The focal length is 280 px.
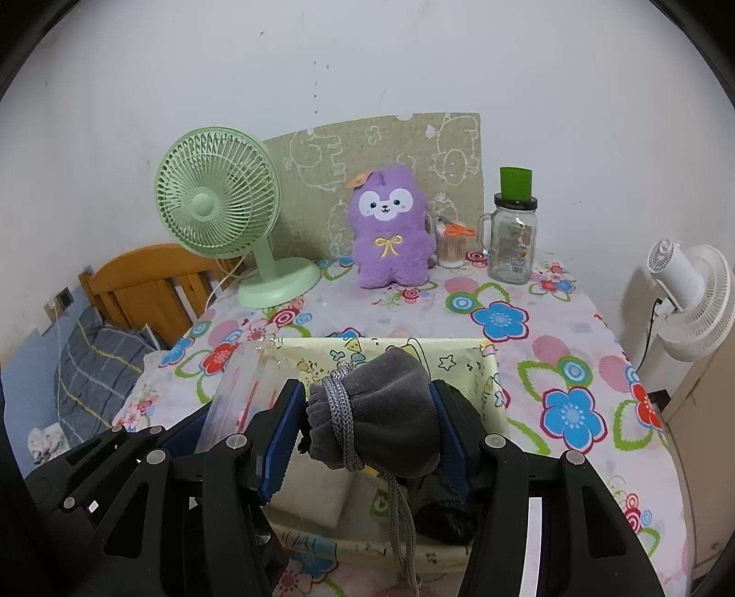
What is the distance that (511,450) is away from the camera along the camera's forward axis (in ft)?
0.23

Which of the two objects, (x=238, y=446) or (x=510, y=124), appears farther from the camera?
(x=510, y=124)

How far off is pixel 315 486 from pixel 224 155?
0.40 meters

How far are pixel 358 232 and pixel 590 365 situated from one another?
15.96 inches

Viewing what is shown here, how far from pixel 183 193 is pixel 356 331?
1.083 feet

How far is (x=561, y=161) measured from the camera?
399mm

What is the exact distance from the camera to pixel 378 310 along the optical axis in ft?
1.39

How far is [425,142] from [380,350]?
42.6cm

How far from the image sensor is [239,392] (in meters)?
0.13

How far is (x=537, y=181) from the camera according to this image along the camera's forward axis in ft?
1.43

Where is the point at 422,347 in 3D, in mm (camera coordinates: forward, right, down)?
(206, 42, 24)

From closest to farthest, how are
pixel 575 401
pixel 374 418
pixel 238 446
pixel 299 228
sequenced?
pixel 238 446
pixel 374 418
pixel 575 401
pixel 299 228

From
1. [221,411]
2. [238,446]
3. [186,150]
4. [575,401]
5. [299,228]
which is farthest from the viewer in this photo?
[299,228]

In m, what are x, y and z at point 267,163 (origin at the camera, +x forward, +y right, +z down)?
(0.331, -0.133, -0.207)

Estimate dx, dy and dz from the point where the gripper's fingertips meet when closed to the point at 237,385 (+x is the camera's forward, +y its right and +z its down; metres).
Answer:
(0.000, -0.065, -0.001)

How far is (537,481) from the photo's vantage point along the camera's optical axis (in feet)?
0.20

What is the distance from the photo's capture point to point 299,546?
0.10 m

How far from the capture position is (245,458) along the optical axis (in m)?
0.07

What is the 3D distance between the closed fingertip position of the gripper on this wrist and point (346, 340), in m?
0.09

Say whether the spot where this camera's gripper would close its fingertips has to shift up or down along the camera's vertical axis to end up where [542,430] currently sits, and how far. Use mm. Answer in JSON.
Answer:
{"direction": "down", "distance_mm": 74}

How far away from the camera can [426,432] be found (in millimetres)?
94

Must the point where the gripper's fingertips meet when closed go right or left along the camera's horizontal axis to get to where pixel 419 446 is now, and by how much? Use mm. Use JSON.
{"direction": "right", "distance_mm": 18}

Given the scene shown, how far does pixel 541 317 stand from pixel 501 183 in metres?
0.21

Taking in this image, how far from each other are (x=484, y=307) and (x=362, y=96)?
43.0 cm

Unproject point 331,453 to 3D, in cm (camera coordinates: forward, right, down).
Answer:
(9.6, -1.3, 5.2)

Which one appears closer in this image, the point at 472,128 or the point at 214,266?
the point at 472,128

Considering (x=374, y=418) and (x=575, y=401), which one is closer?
(x=374, y=418)
